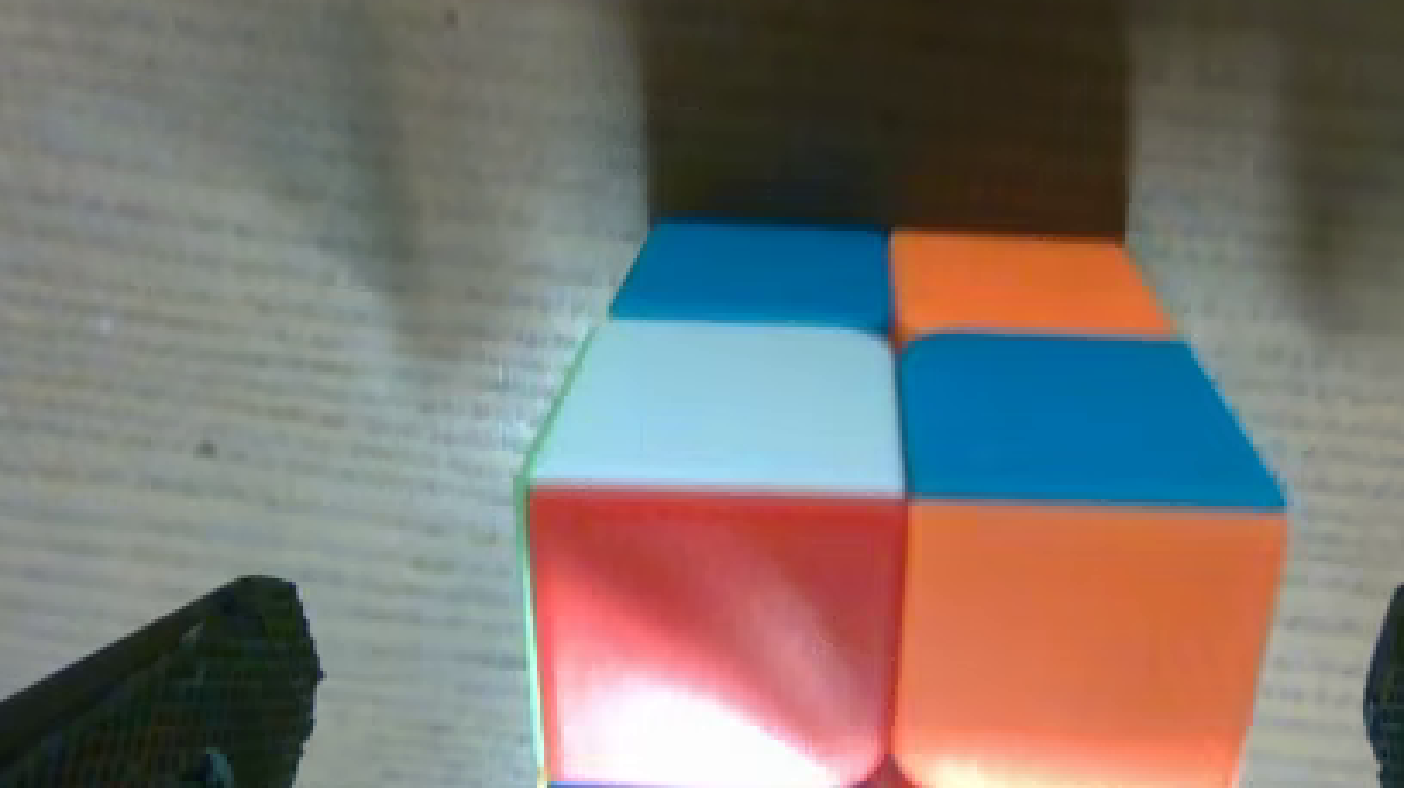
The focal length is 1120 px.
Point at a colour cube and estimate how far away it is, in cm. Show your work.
Location: (906, 504)
Endpoints: (524, 543), (1281, 543)
Size in the image = 1281 − 524 = 757 px
True size ≈ 4.9 cm
Depth = focal length × true size / size in the image = 1120 × 4.9 / 757 = 7.2 cm
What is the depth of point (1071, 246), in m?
0.115
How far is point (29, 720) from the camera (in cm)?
6.8
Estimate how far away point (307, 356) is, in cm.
12.3
